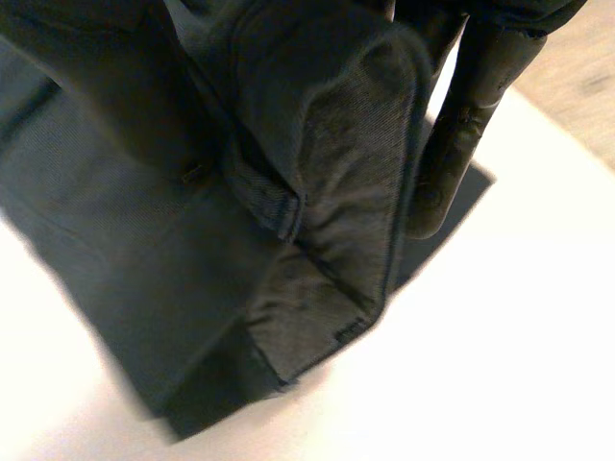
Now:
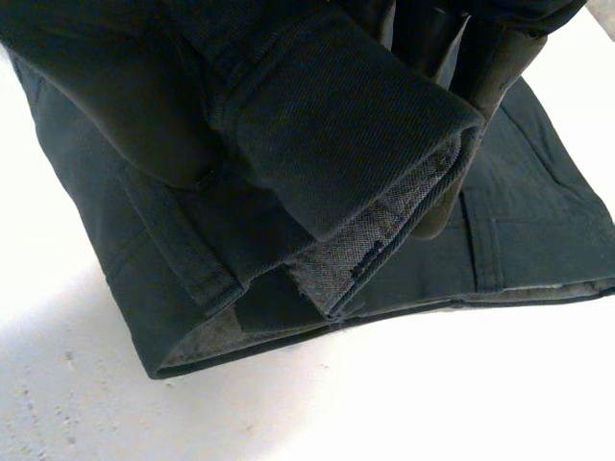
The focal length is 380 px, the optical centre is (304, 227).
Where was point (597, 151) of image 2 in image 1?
[496, 188]
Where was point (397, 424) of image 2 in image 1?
out of view
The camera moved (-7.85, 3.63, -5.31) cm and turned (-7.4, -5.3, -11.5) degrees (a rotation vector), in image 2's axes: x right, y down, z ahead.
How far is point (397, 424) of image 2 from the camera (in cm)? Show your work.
Match in image 1: out of view, so can't triangulate
Depth ~ 19.3 cm
